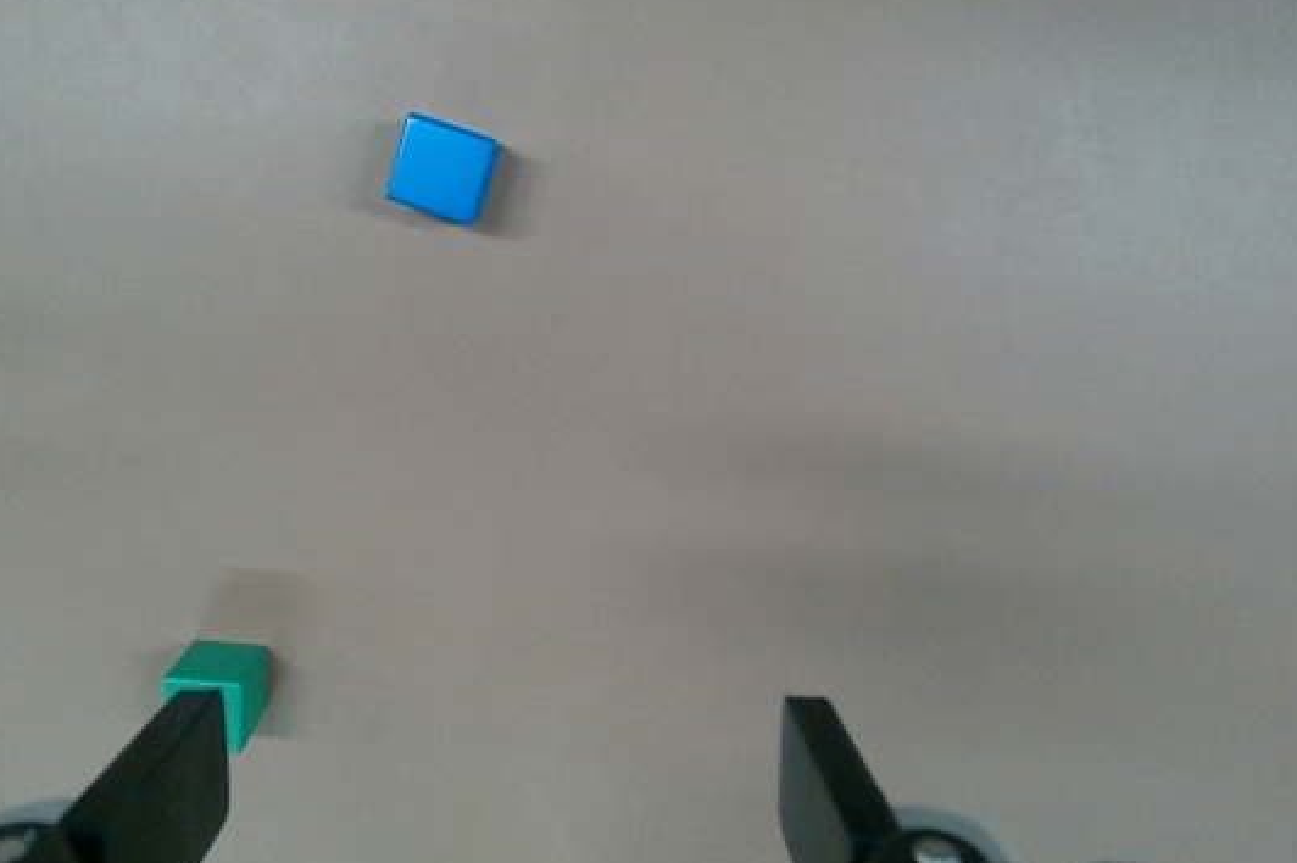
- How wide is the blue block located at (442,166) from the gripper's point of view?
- approximately 0.050 meters
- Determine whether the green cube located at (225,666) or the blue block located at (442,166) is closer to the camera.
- the blue block
